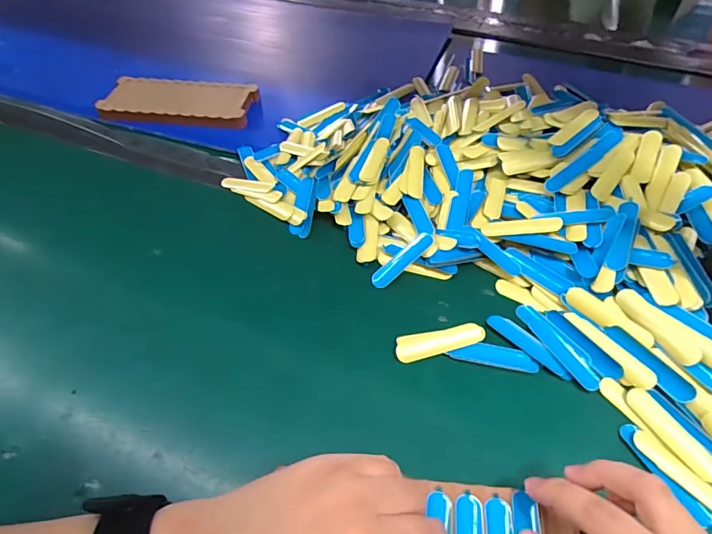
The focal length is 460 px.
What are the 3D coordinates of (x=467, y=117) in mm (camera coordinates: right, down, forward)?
(111, -149, 458)

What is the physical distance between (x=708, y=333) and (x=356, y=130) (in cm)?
33.8

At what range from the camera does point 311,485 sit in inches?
7.74

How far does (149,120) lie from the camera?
519 mm

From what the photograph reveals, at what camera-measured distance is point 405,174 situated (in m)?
0.425

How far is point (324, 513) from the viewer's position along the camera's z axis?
184 millimetres

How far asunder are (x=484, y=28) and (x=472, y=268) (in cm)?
46.7

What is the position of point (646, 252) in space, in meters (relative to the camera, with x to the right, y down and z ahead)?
(0.213, -0.011, 0.337)

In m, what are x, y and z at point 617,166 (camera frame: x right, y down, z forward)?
(0.224, -0.086, 0.393)

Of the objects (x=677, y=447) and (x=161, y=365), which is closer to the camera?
(x=677, y=447)

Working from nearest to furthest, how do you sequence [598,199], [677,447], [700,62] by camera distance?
[677,447]
[598,199]
[700,62]

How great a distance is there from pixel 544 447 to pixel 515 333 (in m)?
0.079

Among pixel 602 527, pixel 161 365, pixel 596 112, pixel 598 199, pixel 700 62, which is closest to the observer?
pixel 602 527

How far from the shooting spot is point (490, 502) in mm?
253

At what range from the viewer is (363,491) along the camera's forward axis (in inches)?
7.83

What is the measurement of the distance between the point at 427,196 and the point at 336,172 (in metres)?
0.088

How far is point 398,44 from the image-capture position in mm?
661

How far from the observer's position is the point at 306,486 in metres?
0.196

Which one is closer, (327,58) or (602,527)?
(602,527)

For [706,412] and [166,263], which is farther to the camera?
[166,263]

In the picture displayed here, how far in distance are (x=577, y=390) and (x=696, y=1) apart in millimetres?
1911

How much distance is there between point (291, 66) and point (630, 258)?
0.496m

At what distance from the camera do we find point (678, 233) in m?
0.342
